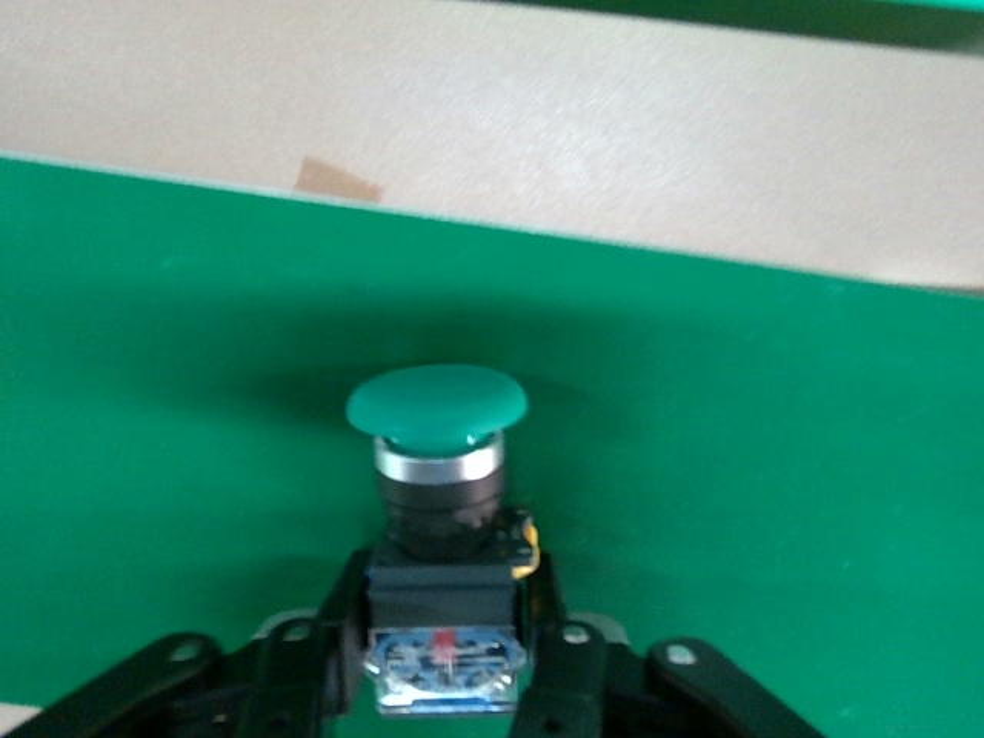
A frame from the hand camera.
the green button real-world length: 1.5 inches.
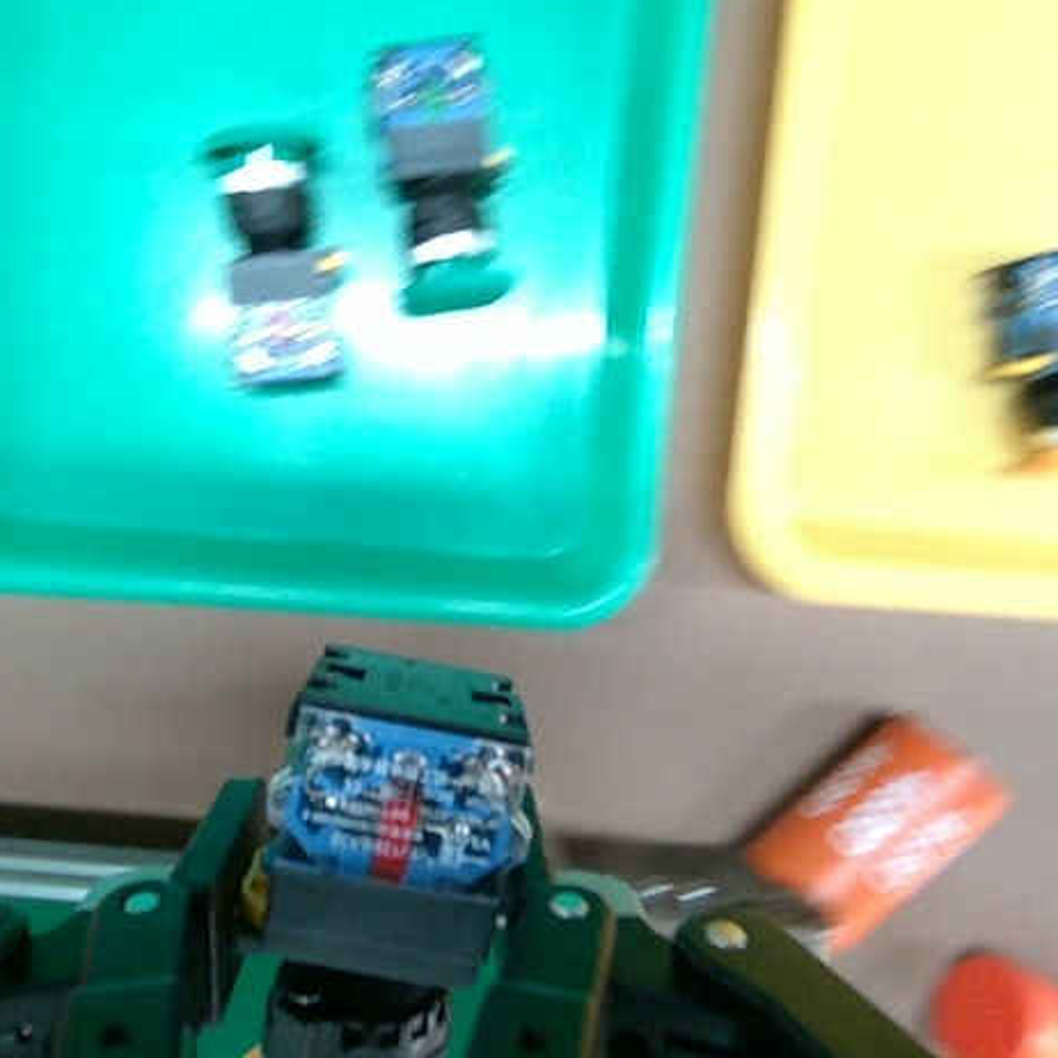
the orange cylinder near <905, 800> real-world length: 3.0 inches.
